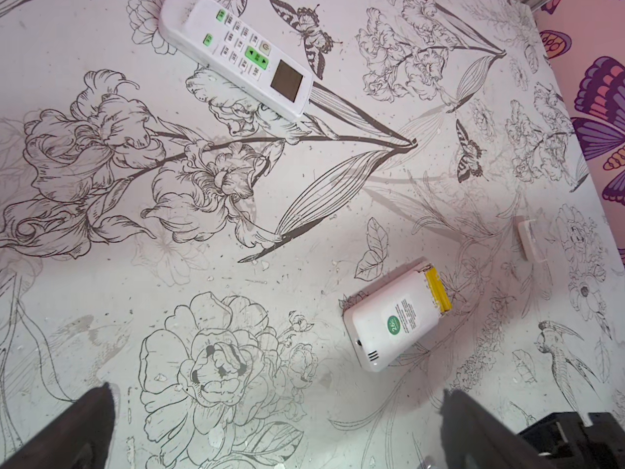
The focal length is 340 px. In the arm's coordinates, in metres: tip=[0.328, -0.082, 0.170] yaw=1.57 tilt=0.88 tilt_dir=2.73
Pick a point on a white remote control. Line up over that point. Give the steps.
White remote control: pixel (202, 30)
Where the gripper would land: (169, 368)
Gap right in the image ≈ 0.000 m
Gap up in the image ≈ 0.253 m
Image right, in the arm's axes = (cos(yaw), sin(yaw)) = (cos(1.57), sin(1.57)) = (0.001, 1.000)
Image up, in the arm's axes = (-sin(yaw), cos(yaw)) = (-1.000, 0.001)
Move = gap right × image right + gap up × image up = 0.000 × (0.001, 1.000) + 0.253 × (-1.000, 0.001) = (-0.253, 0.000) m
Target = tip + move = (0.328, -0.082) + (-0.253, 0.000) = (0.075, -0.082) m
Length of the move = √((-0.253)² + 0.000²) = 0.253 m
Already lined up (within 0.02 m)? 0.253 ≥ 0.02, so no
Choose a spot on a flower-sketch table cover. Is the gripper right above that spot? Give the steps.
Flower-sketch table cover: pixel (79, 221)
Where the gripper would land: (169, 368)
Gap right in the image ≈ -0.068 m
Gap up in the image ≈ 0.090 m
Image right, in the arm's axes = (cos(yaw), sin(yaw)) = (cos(1.57), sin(1.57)) = (0.001, 1.000)
Image up, in the arm's axes = (-sin(yaw), cos(yaw)) = (-1.000, 0.001)
Move = gap right × image right + gap up × image up = -0.068 × (0.001, 1.000) + 0.090 × (-1.000, 0.001) = (-0.090, -0.068) m
Target = tip + move = (0.328, -0.082) + (-0.090, -0.068) = (0.238, -0.150) m
Length of the move = √((-0.090)² + (-0.068)²) = 0.113 m
Lined up (within 0.02 m)? 0.113 ≥ 0.02, so no
